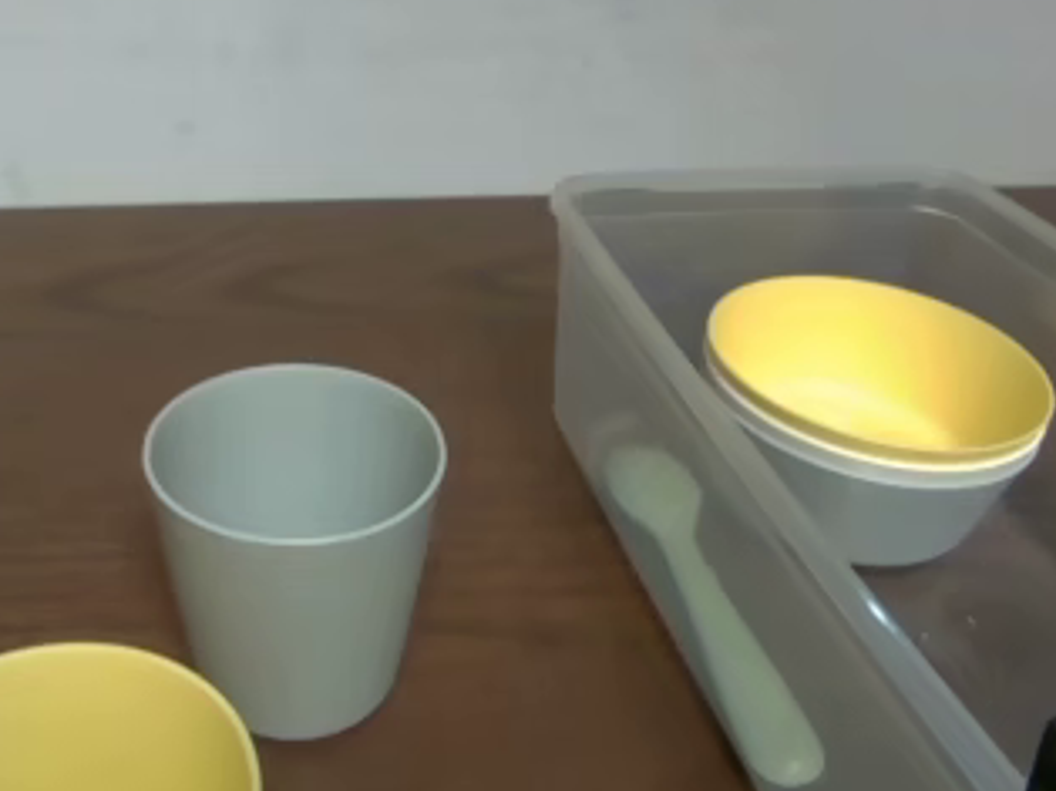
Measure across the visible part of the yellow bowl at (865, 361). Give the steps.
True size ≈ 11.7 cm
Edges: (711, 330), (1050, 415)
Apparent size = sqrt((1050 - 711)^2 + (415 - 330)^2) = 349 px
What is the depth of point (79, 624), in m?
0.337
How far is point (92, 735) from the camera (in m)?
0.226
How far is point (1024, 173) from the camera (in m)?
0.705
